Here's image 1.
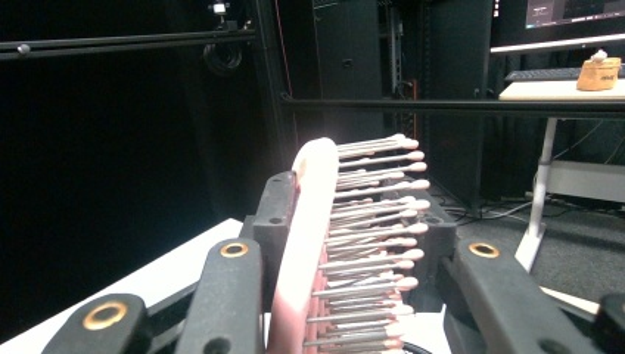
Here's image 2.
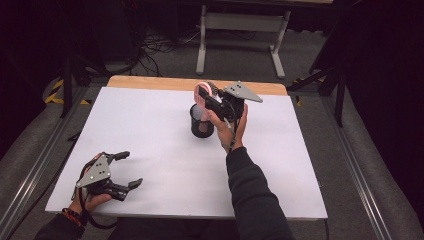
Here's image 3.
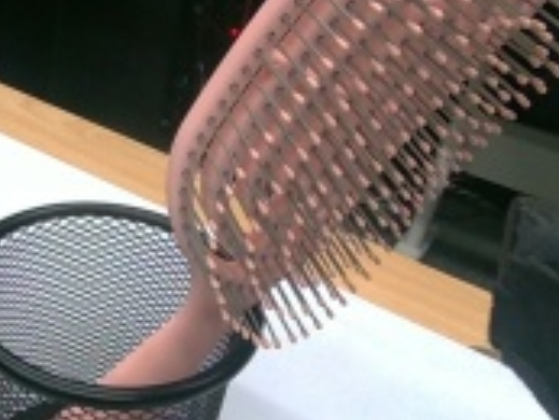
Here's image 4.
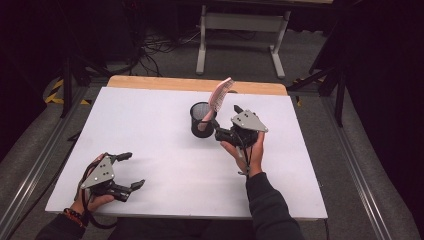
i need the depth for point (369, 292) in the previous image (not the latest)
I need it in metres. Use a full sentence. The scene depth at point (369, 292) in the previous image (not the latest) is 0.437 m.
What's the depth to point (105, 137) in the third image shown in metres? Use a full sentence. Along the camera's viewing axis, point (105, 137) in the third image shown is 0.532 m out.
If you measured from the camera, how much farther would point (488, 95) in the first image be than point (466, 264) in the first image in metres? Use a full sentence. With point (466, 264) in the first image set to zero depth, point (488, 95) in the first image sits at 1.257 m.
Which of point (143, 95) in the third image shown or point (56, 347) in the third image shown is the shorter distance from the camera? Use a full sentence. In the comparison between point (143, 95) in the third image shown and point (56, 347) in the third image shown, the closer to the camera is point (56, 347) in the third image shown.
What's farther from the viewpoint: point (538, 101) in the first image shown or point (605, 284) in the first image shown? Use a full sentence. Of point (538, 101) in the first image shown and point (605, 284) in the first image shown, the more remote from the camera is point (605, 284) in the first image shown.
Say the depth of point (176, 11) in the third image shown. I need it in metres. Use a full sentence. Point (176, 11) in the third image shown lies at roughly 1.477 m from the camera.
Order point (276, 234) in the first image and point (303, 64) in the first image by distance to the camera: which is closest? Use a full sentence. Between point (303, 64) in the first image and point (276, 234) in the first image, the nearer to the camera turns out to be point (276, 234) in the first image.
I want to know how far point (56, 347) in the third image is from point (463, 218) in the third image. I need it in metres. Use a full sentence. The direct distance between point (56, 347) in the third image and point (463, 218) in the third image works out to 1.946 m.
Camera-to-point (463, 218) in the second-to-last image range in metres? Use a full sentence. The distance from the camera to point (463, 218) in the second-to-last image is 2.086 m.
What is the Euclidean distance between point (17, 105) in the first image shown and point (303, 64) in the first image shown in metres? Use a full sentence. In the real scene, point (17, 105) in the first image shown and point (303, 64) in the first image shown are separated by 0.918 m, point to point.
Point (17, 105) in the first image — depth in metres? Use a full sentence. Point (17, 105) in the first image is at a depth of 0.852 m.
